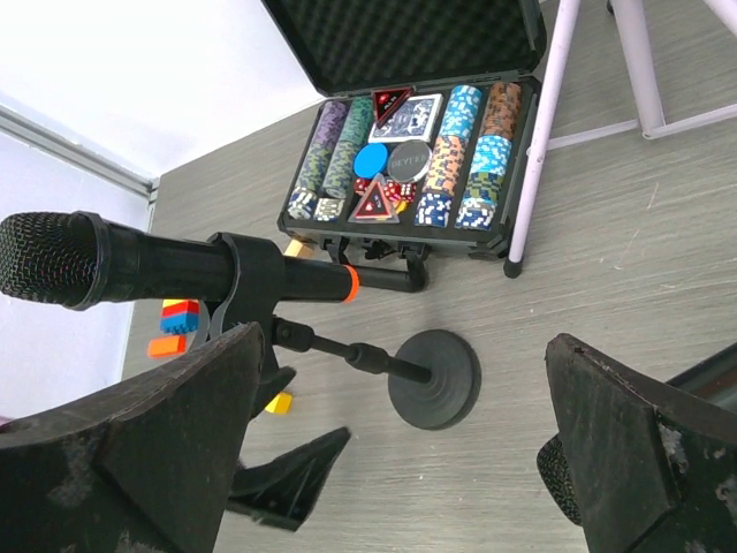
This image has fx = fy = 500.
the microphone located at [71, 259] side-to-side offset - left by 15 centimetres
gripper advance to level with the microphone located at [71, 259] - 7 centimetres
